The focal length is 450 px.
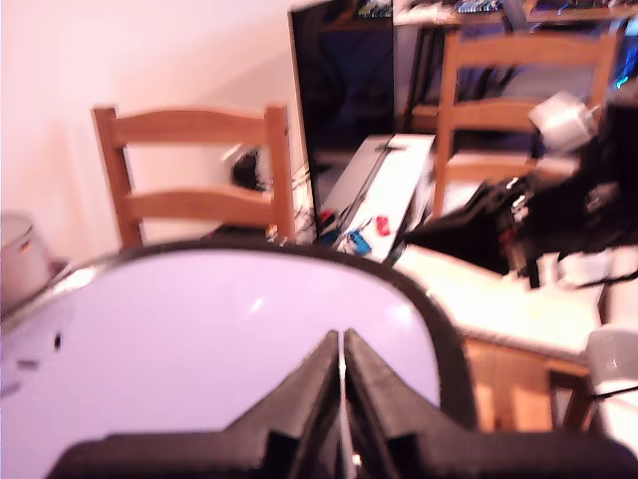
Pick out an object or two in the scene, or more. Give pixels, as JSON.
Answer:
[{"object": "wooden chair", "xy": [193, 171]}]

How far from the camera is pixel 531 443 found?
0.179 ft

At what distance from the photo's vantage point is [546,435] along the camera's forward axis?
0.056 m

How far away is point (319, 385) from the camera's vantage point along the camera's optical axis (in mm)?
96

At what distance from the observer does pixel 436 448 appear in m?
0.054

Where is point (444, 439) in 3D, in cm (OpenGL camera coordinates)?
(1.5, -2.5, -5.6)

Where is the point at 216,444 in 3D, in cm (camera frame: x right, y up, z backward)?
(-1.3, -2.6, -5.6)

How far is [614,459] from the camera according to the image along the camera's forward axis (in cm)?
5.2

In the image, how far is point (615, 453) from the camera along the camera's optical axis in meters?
0.053

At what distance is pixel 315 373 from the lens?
0.102 meters

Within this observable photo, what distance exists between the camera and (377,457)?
82mm
